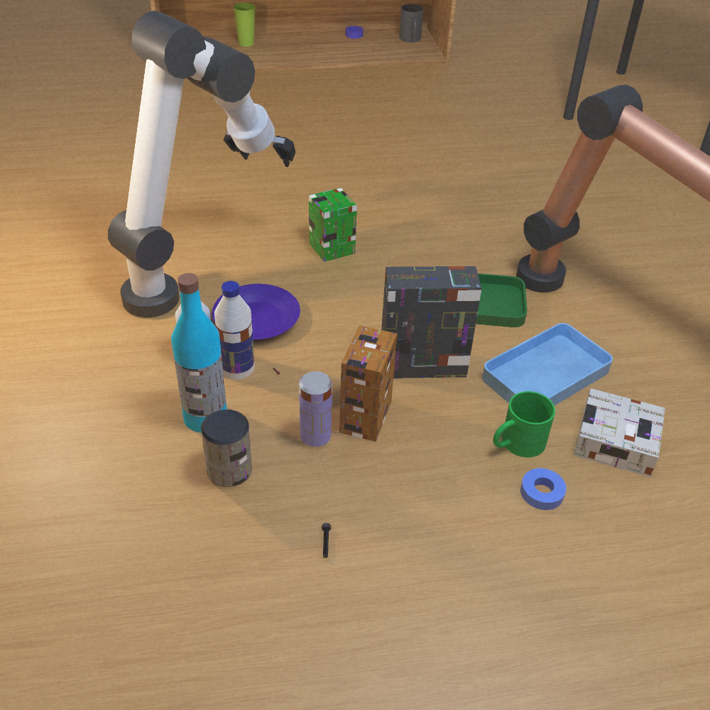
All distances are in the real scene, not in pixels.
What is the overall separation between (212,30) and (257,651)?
2.110m

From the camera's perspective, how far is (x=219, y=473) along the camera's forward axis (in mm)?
1331

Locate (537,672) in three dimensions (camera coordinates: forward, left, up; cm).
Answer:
(114.0, -24.8, -43.0)

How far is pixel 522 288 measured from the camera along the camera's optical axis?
1734mm

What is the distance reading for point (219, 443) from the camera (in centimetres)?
128.3

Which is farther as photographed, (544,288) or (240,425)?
(544,288)

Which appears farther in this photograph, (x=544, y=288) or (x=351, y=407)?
(x=544, y=288)

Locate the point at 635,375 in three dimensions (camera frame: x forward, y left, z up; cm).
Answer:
(157.9, -52.7, -3.9)

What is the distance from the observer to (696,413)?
151.1cm

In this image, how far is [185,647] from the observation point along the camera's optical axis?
1151 millimetres

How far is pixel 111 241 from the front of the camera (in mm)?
1593

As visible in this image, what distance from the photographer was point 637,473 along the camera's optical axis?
140.1cm

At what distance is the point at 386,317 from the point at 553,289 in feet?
1.549

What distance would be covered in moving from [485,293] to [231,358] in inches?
22.24

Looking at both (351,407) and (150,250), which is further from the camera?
(150,250)

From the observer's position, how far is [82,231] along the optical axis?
6.140 ft

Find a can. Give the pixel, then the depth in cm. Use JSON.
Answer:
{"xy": [226, 447], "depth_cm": 128.8}

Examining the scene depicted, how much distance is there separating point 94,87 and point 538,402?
1.659m

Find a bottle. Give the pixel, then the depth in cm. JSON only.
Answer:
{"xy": [197, 358], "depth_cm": 132.4}
